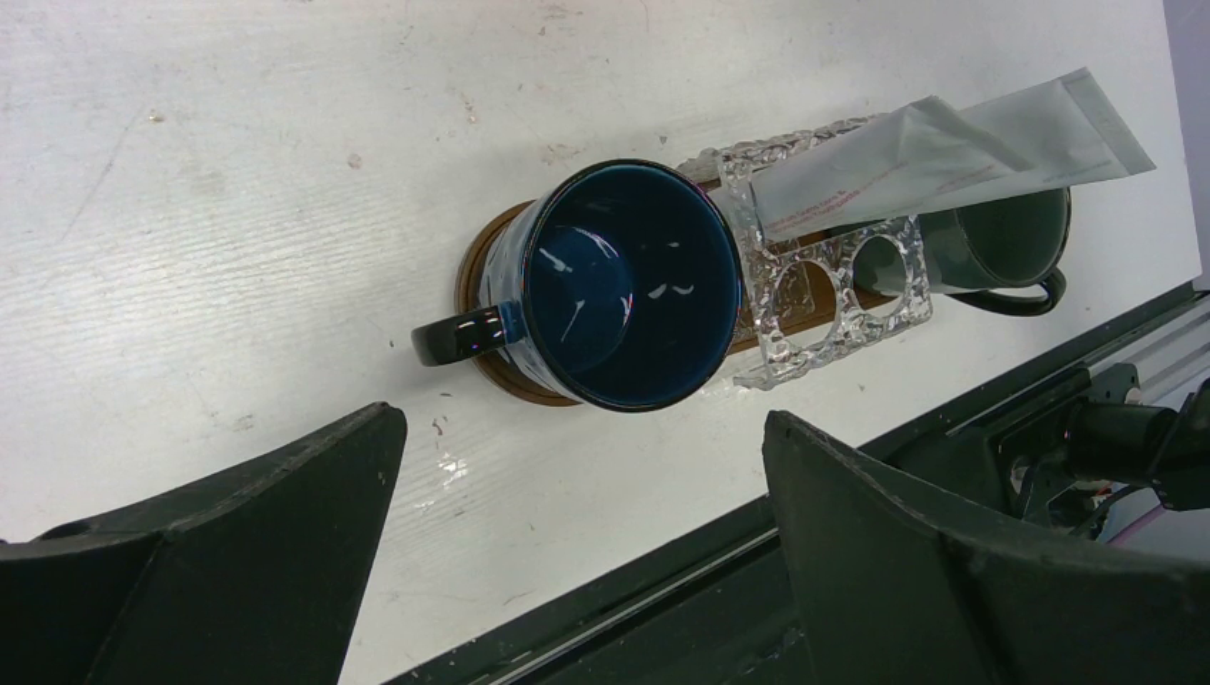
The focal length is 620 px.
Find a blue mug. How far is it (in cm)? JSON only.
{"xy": [611, 284], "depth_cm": 29.5}
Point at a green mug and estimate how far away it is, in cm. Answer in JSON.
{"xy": [993, 241], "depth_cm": 31.5}
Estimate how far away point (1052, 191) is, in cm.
32.3
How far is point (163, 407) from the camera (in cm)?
25.5
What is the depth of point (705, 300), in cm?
24.6
